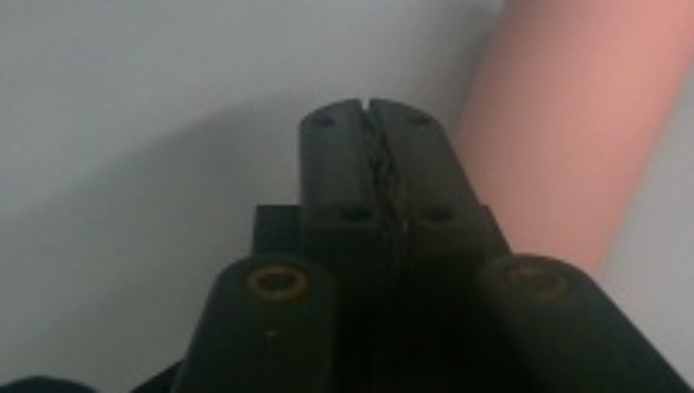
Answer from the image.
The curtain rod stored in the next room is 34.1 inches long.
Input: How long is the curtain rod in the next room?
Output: 34.1 inches
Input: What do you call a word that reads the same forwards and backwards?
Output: A palindrome
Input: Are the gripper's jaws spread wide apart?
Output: No, they're nearly closed.
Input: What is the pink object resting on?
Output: The pink object is on a plain pale grey surface.
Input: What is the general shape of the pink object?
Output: Long and rounded, like a cylinder
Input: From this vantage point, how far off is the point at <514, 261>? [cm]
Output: 7.5 cm or so.
